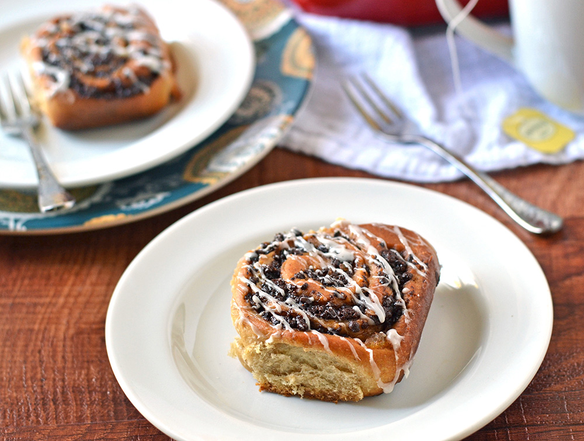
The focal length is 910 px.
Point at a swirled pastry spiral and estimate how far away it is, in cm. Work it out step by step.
Position in the image: (332, 310)
Edge pixels: (230, 350), (439, 270)
Apparent size = sqrt((439 - 230)^2 + (350 - 270)^2) = 224 px
Real size ≈ 8.9 cm
Distance = focal length * real size / apparent size = 910 * 8.9 / 224 = 36.2 cm
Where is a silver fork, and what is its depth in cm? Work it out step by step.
Position in the image: (398, 134)
Edge pixels: (342, 84), (554, 232)
Apparent size = sqrt((554 - 342)^2 + (232 - 84)^2) = 259 px
Real size ≈ 14.1 cm
Distance = focal length * real size / apparent size = 910 * 14.1 / 259 = 49.5 cm
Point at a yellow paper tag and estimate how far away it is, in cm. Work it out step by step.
Position in the image: (537, 130)
Edge pixels: (504, 119), (569, 141)
Apparent size = sqrt((569 - 504)^2 + (141 - 119)^2) = 69 px
Real size ≈ 3.9 cm
Distance = focal length * real size / apparent size = 910 * 3.9 / 69 = 51.4 cm
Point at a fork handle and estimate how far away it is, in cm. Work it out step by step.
Position in the image: (499, 194)
Edge pixels: (413, 135), (555, 231)
Apparent size = sqrt((555 - 413)^2 + (231 - 135)^2) = 171 px
Real size ≈ 8.5 cm
Distance = focal length * real size / apparent size = 910 * 8.5 / 171 = 45.2 cm
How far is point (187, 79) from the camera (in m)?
0.551
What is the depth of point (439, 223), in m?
0.421
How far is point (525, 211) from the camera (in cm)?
44.5
